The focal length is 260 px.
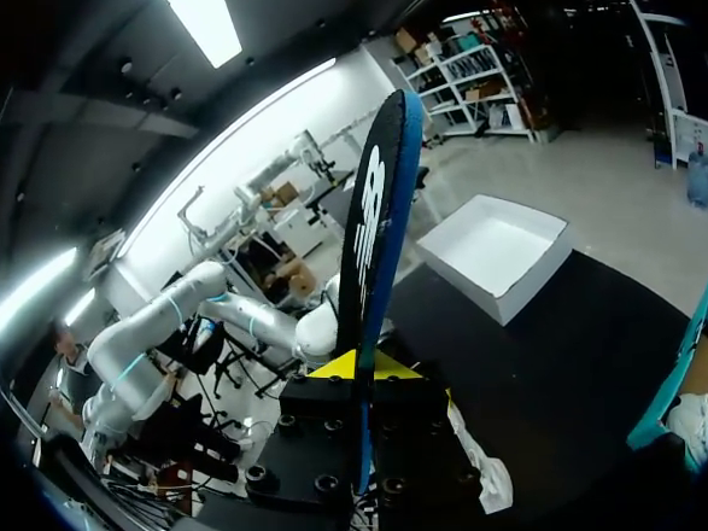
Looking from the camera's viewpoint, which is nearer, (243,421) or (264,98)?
(243,421)

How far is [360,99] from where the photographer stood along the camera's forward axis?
13.077ft

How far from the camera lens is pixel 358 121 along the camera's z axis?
3551 millimetres

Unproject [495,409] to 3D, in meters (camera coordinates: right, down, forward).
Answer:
(0.267, 0.280, 0.379)

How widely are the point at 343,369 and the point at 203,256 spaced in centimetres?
189.0

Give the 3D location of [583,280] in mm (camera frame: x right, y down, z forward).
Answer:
(534, 39, 417)

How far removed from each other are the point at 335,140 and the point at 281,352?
3317 millimetres

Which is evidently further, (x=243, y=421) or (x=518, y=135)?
(x=518, y=135)

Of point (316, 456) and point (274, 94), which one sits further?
point (274, 94)

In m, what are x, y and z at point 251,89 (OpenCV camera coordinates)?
(-1.869, -3.093, 3.488)

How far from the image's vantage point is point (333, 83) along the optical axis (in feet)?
12.47

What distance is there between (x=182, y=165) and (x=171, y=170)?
24.5cm

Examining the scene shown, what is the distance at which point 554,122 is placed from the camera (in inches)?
83.64

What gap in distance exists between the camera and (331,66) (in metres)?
3.65

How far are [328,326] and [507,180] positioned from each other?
2570mm

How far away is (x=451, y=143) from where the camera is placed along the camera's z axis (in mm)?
4035

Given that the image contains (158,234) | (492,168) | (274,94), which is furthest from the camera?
(158,234)

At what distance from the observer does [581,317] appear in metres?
0.37

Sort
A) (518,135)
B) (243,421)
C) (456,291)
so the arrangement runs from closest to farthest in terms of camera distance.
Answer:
(456,291), (243,421), (518,135)

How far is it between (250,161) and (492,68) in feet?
13.41

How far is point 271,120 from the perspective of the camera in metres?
3.85

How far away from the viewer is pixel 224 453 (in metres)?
1.46

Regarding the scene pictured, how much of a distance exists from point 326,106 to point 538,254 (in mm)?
4513
